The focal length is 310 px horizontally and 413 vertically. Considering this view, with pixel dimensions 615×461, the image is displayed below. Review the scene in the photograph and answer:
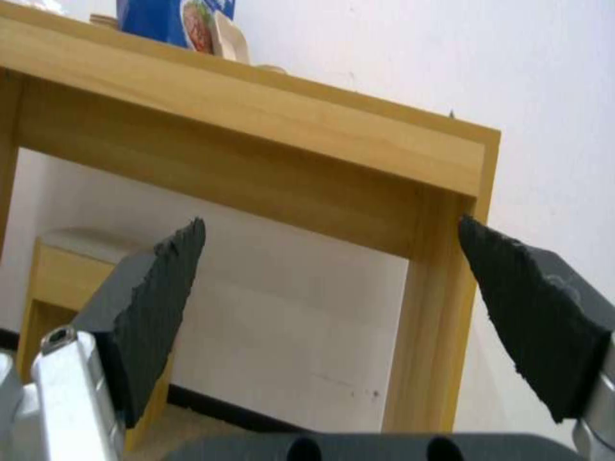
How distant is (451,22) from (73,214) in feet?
4.765

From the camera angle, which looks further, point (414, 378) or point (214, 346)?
point (214, 346)

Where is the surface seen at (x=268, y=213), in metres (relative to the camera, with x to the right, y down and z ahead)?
(-0.127, -0.044, 1.028)

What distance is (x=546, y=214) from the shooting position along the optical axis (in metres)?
1.039

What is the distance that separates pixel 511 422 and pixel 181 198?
127.6cm

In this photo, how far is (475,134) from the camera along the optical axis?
574 millimetres

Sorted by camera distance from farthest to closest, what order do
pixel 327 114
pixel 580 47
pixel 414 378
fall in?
1. pixel 580 47
2. pixel 414 378
3. pixel 327 114

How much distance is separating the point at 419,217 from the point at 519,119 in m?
0.460

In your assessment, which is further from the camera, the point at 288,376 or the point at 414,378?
the point at 288,376

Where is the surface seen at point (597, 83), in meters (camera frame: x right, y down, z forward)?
(0.949, -0.364, 1.025)

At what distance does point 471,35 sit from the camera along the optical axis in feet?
3.464

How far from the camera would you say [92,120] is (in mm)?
1058

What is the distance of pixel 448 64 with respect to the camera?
41.82 inches

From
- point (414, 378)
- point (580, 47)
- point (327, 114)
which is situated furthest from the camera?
point (580, 47)

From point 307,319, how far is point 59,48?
858 mm

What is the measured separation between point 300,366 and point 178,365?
17.37 inches

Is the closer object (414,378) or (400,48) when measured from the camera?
(414,378)

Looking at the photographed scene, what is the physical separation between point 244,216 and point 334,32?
577 mm

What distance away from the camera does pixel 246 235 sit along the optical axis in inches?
43.93

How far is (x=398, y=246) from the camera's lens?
0.992 meters

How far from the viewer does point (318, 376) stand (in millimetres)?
1092

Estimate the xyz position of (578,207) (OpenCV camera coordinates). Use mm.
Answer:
(895, -61, 1031)

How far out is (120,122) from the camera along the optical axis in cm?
105.4
